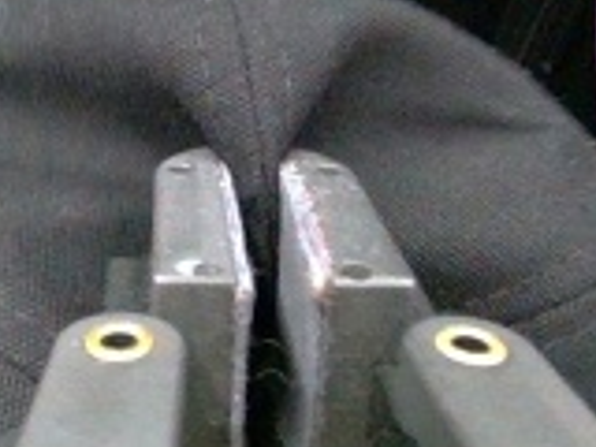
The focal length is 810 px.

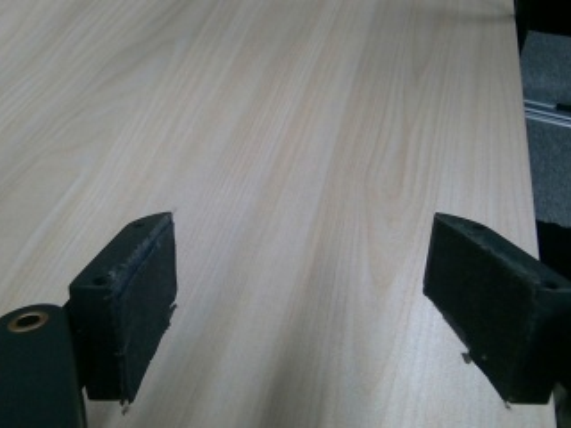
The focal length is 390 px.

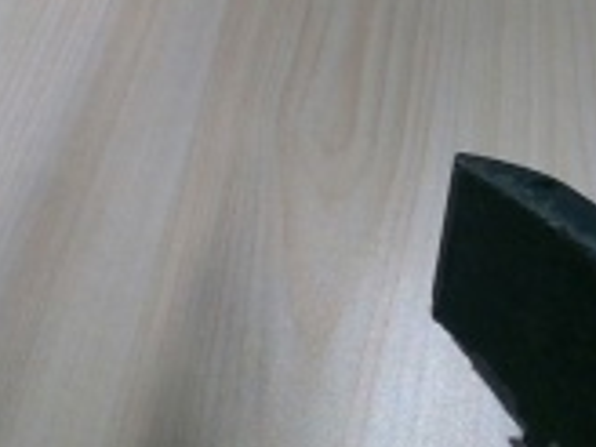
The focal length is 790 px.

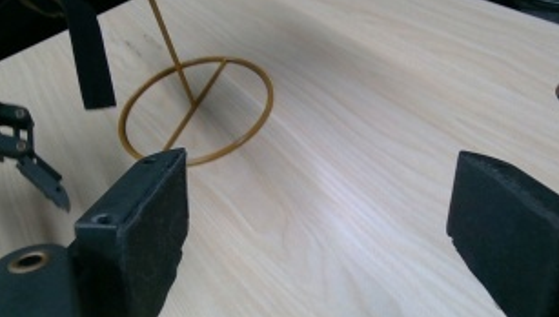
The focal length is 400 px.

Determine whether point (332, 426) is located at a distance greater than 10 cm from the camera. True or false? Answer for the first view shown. False
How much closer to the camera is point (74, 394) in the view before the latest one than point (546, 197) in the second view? 93.6 cm
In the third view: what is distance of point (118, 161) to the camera 18.8 cm
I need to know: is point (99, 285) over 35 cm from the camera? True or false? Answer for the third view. False
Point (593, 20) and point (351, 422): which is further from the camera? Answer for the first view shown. Point (593, 20)
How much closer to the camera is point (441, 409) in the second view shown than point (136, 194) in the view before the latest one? 3.9 cm
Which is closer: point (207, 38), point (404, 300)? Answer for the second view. Point (404, 300)
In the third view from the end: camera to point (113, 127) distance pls 21.9 cm
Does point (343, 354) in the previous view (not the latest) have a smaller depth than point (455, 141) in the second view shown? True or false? True
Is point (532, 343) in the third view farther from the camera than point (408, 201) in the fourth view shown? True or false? False
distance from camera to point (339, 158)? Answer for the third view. 20.2 cm
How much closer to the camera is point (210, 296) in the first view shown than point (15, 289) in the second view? 8.4 cm
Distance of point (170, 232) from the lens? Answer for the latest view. 8.4 cm
